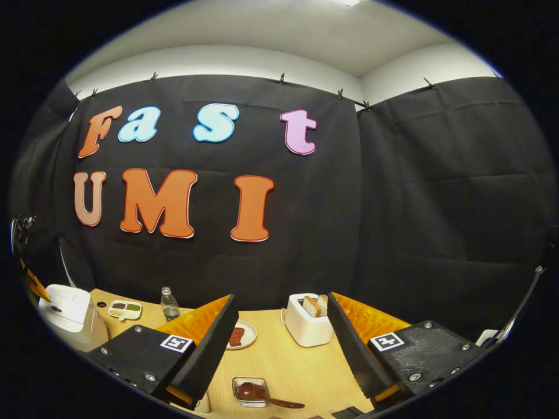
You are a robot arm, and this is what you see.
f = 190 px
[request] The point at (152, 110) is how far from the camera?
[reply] 61.2 cm
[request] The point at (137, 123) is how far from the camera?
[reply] 59.4 cm
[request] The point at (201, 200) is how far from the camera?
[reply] 69.7 cm
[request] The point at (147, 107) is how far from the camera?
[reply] 60.1 cm
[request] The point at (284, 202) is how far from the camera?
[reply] 78.9 cm
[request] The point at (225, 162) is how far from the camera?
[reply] 72.5 cm
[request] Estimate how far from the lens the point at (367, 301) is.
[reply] 72.8 cm
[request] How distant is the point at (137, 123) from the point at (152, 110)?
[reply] 9.5 cm
